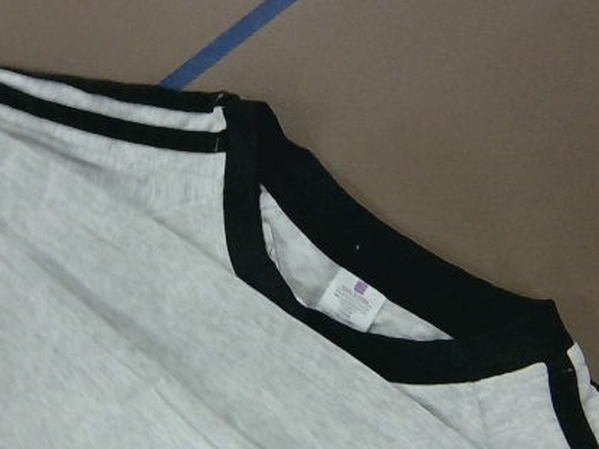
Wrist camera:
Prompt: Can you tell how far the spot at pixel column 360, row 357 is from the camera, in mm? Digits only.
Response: 307

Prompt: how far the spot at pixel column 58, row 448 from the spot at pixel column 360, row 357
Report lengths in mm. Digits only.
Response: 157

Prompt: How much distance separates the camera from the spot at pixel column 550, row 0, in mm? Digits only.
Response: 296

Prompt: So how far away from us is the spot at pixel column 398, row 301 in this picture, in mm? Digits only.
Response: 304

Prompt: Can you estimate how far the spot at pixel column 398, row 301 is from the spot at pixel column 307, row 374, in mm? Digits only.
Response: 54

